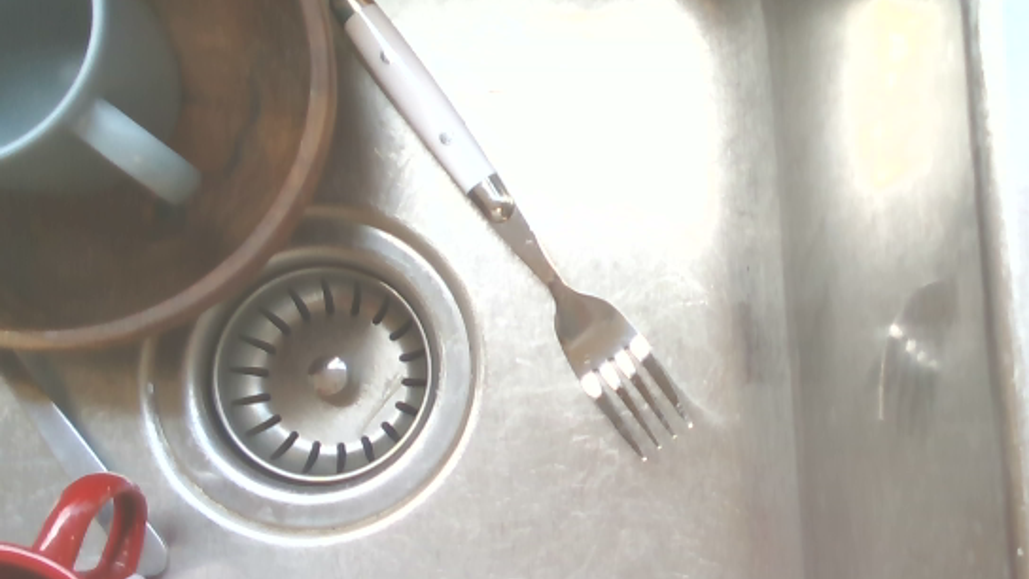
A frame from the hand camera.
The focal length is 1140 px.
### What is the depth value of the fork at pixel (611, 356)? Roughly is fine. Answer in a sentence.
From the lens, the fork at pixel (611, 356) is about 0.40 meters away.

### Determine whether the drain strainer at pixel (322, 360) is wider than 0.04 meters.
Yes

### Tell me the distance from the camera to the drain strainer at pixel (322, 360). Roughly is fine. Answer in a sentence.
As far as I can tell, the drain strainer at pixel (322, 360) is 0.41 meters from the camera.

